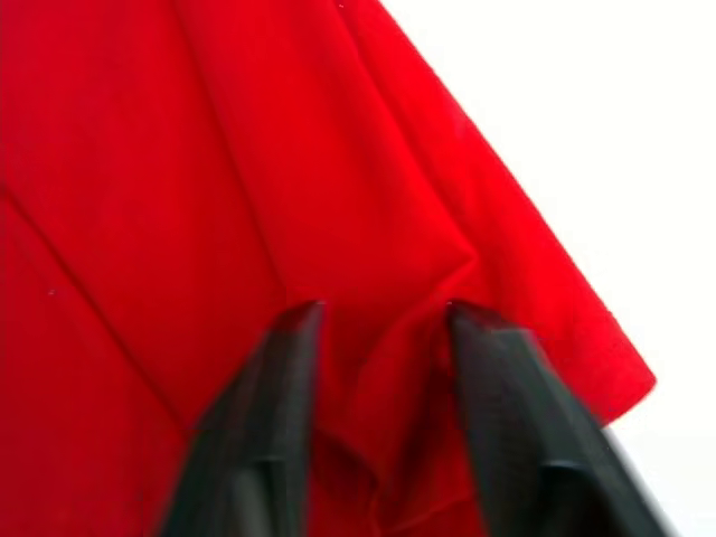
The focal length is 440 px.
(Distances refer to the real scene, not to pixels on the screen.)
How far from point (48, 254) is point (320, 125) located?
0.078 metres

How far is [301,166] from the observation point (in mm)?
110

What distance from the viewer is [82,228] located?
115 mm

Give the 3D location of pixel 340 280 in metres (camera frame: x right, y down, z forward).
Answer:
(-0.004, 0.003, 0.102)

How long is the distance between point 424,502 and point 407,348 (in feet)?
0.097

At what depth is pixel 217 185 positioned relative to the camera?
4.66 inches

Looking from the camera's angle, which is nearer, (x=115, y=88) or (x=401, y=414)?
(x=401, y=414)

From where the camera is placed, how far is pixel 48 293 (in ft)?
0.362

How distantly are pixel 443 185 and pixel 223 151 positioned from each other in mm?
61

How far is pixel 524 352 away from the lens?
0.230 ft

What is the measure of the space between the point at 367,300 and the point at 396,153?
0.121 ft

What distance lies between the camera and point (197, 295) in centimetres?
11.1

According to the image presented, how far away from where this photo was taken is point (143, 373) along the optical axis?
0.105 m

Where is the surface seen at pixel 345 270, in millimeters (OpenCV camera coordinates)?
(-3, 1, 102)

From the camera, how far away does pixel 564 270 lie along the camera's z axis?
0.326 ft

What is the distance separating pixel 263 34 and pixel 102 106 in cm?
5.1

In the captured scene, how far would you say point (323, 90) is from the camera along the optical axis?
0.375 feet

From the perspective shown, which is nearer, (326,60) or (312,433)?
(312,433)

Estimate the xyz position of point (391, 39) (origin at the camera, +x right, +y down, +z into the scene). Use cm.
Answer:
(0.9, -6.3, 12.1)

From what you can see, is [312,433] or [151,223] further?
[151,223]
